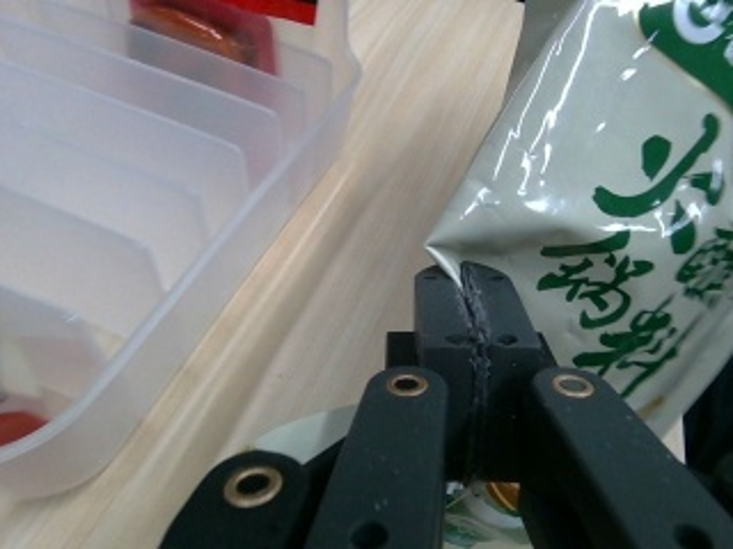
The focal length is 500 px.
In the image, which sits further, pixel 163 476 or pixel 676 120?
pixel 163 476

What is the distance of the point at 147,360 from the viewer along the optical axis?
152 mm

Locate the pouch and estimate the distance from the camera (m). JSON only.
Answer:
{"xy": [640, 207], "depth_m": 0.094}

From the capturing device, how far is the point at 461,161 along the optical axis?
11.44 inches

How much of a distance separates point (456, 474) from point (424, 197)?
0.663 feet

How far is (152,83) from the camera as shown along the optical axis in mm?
221

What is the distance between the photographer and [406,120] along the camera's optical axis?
310 millimetres

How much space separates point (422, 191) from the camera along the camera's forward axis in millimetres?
270

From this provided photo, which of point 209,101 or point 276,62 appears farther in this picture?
point 276,62

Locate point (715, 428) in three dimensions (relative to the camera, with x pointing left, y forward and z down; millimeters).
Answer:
(-207, 274, 92)

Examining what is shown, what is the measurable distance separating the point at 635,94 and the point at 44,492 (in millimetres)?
182

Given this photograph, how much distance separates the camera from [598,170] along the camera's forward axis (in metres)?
0.094

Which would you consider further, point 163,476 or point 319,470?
point 163,476

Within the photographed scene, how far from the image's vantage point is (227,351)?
0.198 m

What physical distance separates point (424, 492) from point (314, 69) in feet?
0.720

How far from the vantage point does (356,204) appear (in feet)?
0.844

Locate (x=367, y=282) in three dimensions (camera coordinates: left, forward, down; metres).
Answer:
(-0.001, 0.226, 0.004)

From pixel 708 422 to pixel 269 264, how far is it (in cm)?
26.9
